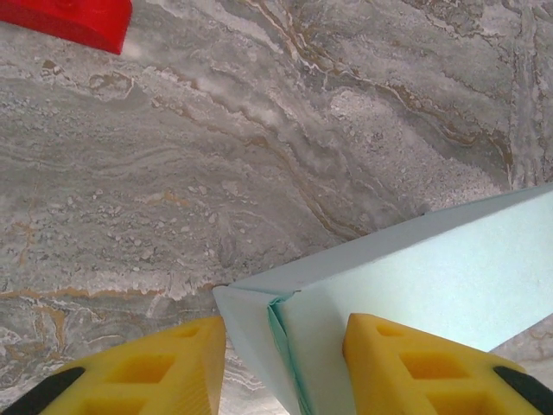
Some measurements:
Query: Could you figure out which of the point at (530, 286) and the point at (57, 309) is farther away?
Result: the point at (57, 309)
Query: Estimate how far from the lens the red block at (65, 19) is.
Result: 164 mm
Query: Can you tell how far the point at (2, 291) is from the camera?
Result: 153 mm
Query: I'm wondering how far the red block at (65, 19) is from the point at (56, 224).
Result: 100 mm
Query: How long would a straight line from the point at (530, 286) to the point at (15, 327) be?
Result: 215 mm
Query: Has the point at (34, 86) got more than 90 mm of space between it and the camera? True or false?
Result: true
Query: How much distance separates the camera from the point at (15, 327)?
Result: 152 mm
